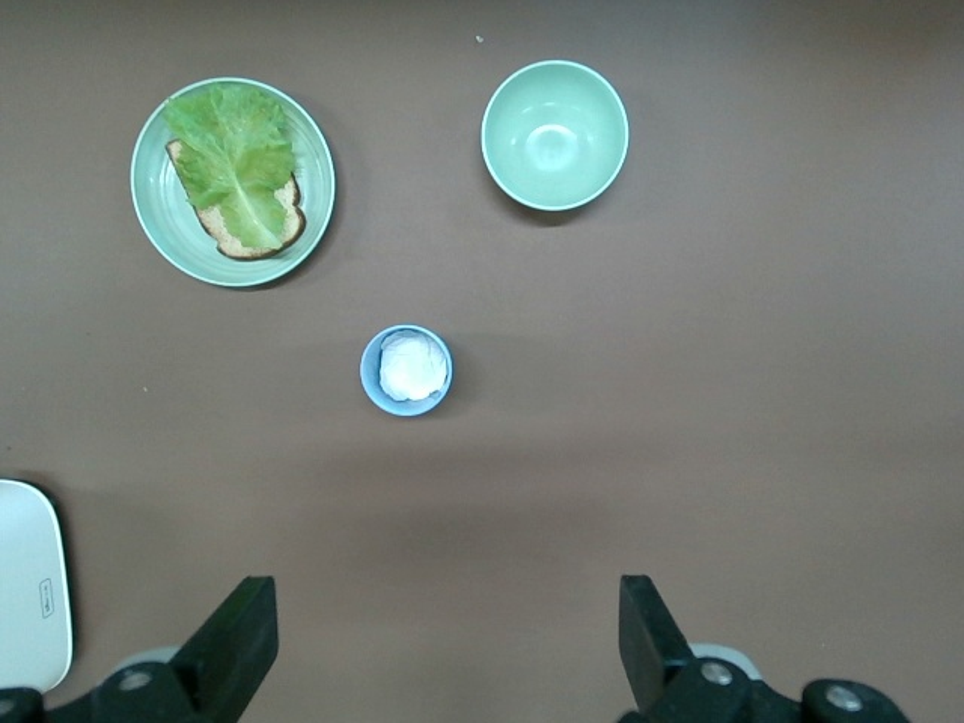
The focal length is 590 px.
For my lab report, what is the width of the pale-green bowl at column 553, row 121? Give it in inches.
That'd be about 5.3in.
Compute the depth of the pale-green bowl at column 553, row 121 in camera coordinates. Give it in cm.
Estimated at 56.7cm.
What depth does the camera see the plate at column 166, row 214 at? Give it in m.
Its depth is about 0.577m.
